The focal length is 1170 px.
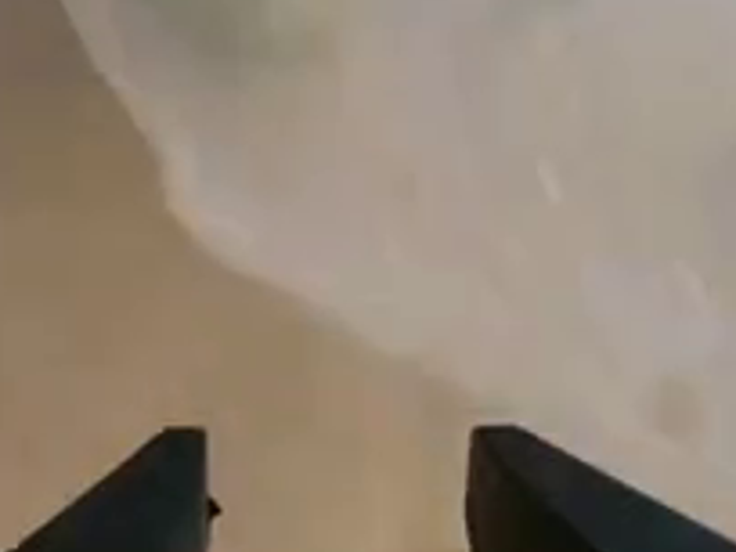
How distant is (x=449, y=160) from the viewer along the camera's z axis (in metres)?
0.26

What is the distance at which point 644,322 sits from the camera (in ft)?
0.83

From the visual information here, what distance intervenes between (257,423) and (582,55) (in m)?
0.11

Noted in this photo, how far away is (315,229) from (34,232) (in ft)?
0.19

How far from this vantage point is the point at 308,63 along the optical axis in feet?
0.85

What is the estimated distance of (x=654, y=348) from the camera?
25.1 cm

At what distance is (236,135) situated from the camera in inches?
9.79

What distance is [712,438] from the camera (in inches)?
9.69

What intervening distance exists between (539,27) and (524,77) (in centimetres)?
1.4

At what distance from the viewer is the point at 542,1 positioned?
0.907 ft

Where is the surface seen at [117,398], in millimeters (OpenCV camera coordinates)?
(-49, 24, 224)

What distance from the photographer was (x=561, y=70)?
0.27 metres

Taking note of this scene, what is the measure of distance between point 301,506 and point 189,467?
0.433ft

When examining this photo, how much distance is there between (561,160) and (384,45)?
0.05 m

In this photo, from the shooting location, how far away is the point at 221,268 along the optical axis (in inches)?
9.36

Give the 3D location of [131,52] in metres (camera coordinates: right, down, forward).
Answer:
(-0.052, -0.049, 0.251)

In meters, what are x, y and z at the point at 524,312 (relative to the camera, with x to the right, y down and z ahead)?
(0.031, 0.007, 0.248)

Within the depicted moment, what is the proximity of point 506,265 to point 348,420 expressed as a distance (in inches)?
1.91
